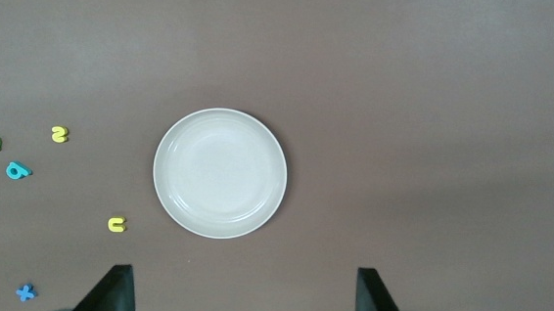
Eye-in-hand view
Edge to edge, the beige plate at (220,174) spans 20.0 cm.
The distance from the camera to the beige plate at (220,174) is 58.2 cm.
